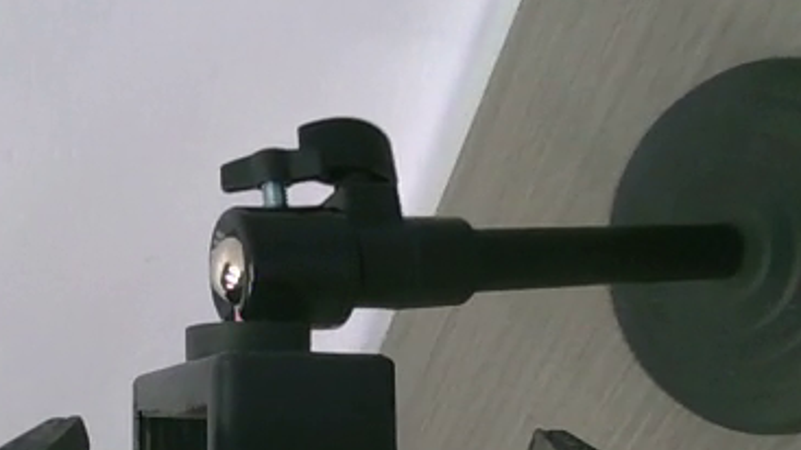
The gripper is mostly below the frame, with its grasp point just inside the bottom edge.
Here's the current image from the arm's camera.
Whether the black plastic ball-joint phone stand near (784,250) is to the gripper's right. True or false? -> true
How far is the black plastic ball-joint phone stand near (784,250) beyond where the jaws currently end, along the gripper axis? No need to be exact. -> 9 cm
